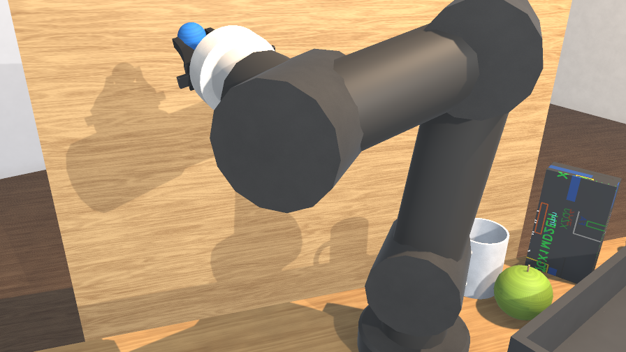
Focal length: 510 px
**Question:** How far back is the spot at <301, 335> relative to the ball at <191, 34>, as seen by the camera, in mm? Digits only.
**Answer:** 96

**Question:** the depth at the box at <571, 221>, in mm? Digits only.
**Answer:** 741

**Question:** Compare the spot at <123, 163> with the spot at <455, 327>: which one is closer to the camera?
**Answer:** spot at <455, 327>

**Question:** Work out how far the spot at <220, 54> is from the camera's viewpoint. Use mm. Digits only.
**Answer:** 468

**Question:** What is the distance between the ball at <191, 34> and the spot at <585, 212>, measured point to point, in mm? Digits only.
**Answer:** 582

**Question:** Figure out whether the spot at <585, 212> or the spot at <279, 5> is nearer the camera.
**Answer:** spot at <585, 212>

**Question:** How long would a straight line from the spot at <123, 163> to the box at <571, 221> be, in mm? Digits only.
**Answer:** 740

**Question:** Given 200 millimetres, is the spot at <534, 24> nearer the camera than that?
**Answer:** No.

